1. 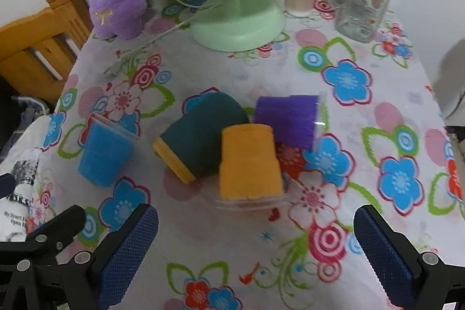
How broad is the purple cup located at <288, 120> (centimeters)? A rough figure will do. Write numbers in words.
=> Seven centimetres.
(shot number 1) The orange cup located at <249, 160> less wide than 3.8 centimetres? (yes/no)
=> No.
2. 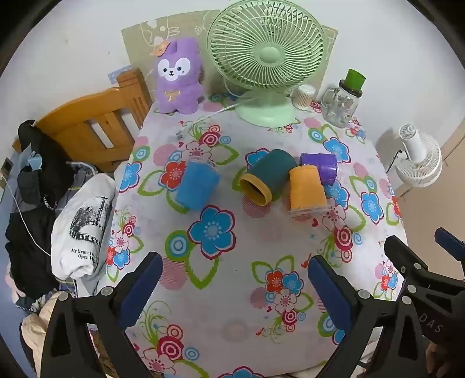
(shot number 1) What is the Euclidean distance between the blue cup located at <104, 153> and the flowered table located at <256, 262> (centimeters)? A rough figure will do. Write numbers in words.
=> Twenty-two centimetres.
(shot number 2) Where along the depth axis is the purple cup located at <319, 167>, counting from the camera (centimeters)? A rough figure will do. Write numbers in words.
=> Thirty-one centimetres.
